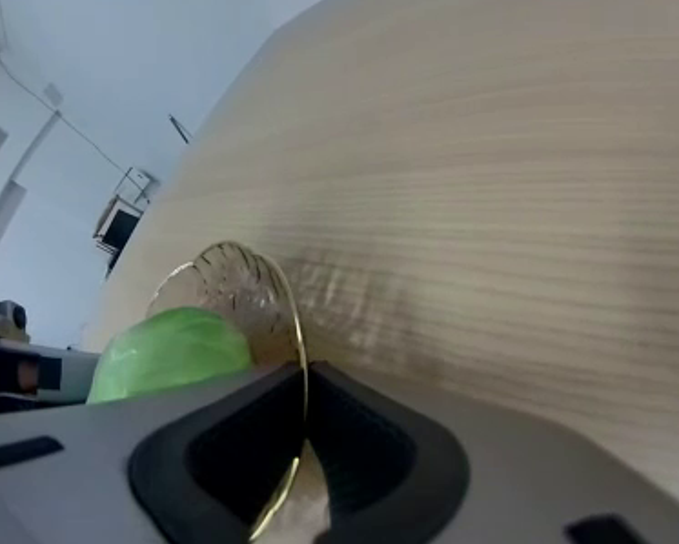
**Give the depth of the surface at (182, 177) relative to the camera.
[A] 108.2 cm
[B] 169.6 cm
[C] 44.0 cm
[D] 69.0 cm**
C

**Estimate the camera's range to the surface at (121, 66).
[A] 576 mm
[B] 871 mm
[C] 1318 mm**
B

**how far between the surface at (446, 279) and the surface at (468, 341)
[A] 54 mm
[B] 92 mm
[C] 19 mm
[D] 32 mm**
D

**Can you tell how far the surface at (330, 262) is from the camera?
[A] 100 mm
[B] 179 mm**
B

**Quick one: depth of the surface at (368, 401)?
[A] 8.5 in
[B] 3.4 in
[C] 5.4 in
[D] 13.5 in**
B

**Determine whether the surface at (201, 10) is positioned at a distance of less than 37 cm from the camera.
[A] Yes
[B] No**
B

